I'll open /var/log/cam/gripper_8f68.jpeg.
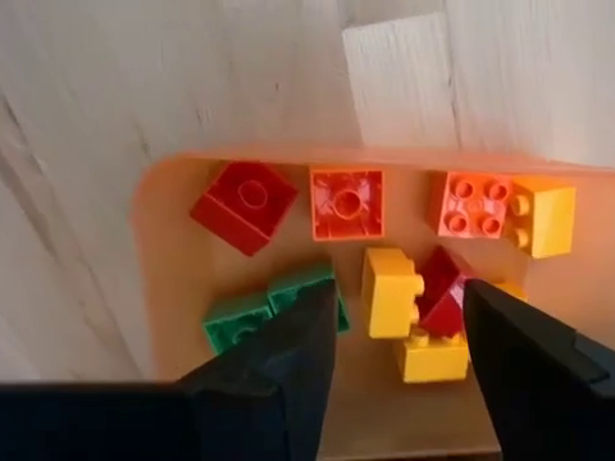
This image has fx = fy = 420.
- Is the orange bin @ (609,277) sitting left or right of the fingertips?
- Right
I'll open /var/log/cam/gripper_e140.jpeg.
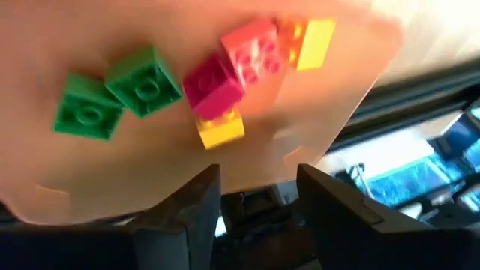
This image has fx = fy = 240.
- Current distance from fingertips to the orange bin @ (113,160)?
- 0.145 m
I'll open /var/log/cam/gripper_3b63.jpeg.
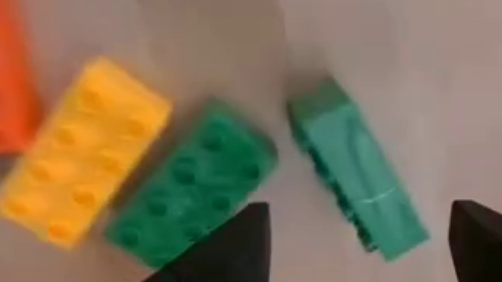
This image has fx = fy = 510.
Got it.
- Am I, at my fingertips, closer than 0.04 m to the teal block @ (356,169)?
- No
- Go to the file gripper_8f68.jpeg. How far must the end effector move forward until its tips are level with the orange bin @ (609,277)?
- 0.062 m
